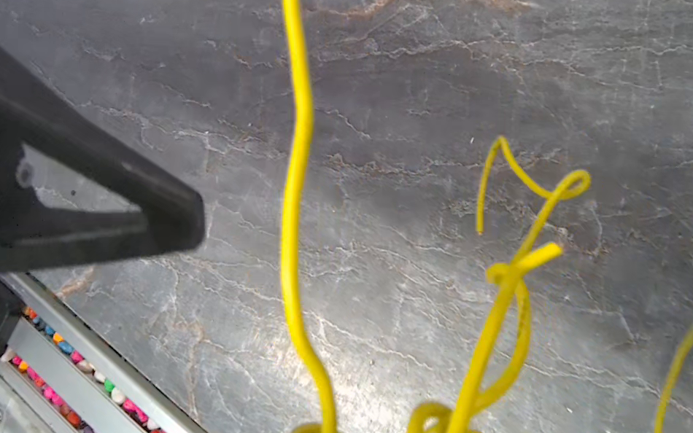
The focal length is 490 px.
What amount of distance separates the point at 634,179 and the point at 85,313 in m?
0.36

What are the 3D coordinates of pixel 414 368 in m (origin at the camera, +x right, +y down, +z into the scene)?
(0.039, 0.076, 0.267)

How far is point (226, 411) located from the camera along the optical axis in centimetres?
31.2

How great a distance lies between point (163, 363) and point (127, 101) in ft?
0.59

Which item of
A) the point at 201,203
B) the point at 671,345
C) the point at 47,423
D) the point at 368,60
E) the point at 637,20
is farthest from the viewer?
the point at 47,423

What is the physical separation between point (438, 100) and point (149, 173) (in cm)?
19.3

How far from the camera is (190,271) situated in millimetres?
338

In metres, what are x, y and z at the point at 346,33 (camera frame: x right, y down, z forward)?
(0.002, -0.111, 0.314)

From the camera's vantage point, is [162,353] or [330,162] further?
[162,353]

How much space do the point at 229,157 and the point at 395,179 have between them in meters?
0.12

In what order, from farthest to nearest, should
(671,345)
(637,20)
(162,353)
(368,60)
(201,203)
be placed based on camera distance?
(162,353) → (368,60) → (637,20) → (671,345) → (201,203)

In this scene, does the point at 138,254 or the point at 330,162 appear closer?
the point at 138,254

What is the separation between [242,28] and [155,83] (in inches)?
3.05

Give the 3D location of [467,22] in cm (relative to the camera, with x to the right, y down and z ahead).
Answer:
(7.3, -10.9, 28.0)

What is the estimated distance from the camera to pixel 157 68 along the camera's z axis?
0.38 metres

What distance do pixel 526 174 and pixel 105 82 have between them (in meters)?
0.32

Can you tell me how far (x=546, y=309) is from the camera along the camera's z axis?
0.24 metres

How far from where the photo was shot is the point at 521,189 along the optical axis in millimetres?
255

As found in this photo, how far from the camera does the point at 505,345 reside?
0.814ft

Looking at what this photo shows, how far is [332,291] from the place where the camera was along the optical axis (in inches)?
11.56

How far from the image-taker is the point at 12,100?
127 mm

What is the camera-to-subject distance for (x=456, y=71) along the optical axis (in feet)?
0.92

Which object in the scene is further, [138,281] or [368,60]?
[138,281]
